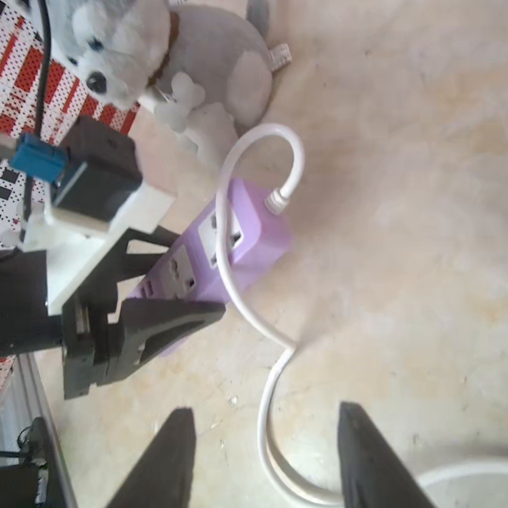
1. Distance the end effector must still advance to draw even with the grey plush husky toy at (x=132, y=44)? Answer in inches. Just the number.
10.5
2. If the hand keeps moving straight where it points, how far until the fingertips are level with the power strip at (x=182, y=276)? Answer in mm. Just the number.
143
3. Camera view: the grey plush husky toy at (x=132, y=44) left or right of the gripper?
left
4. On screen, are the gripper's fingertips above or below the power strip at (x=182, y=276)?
below
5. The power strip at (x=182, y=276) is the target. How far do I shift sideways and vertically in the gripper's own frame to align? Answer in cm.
left: 5.8, then down: 3.9
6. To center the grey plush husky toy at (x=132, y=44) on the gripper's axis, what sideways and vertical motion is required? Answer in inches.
left: 4.5, then up: 3.9
